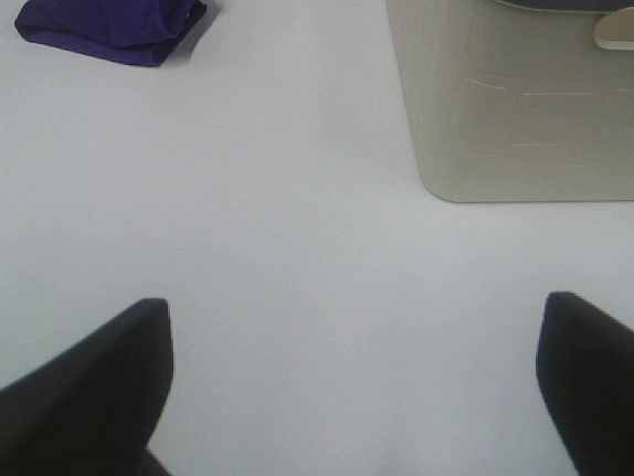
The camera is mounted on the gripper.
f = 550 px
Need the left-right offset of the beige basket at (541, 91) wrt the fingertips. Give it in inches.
4.7 inches to the right
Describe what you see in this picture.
A pale, mostly empty surface has a folded dark purple cloth at the top left and part of a beige container at the top right, with dark gripper fingers at the bottom corners.
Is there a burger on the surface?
No, there is no burger in view.
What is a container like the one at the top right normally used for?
Holding or storing things
